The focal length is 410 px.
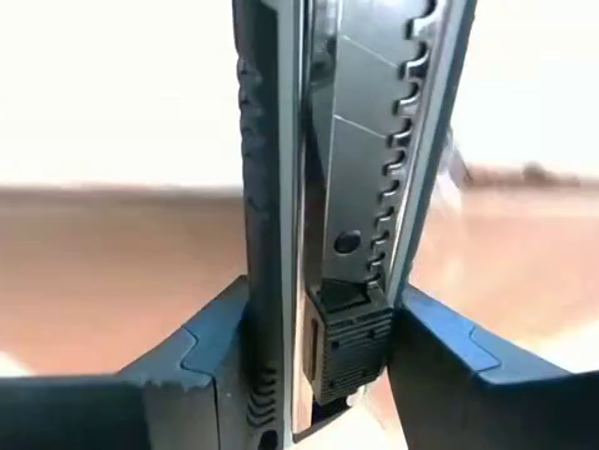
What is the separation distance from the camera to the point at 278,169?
2.42 inches

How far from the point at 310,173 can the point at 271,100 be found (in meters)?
0.013

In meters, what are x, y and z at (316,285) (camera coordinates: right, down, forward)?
(0.003, 0.011, 0.075)

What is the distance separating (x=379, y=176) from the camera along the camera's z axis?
6.7cm

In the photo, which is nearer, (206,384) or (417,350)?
(206,384)

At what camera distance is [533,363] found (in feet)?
0.209

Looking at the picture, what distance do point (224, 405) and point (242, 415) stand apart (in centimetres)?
1.8

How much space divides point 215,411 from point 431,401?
4.0 centimetres

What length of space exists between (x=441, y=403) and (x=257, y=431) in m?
0.042

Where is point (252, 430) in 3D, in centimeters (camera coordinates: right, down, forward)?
(-1.1, 4.6, 8.9)

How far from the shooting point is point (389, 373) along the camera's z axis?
0.092 metres

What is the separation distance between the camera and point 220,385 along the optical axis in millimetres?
62

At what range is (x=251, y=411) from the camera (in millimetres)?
86

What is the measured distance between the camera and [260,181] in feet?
0.207

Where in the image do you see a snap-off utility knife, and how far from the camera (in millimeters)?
[343, 188], 66 millimeters

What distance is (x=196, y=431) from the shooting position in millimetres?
51

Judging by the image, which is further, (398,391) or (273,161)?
(398,391)
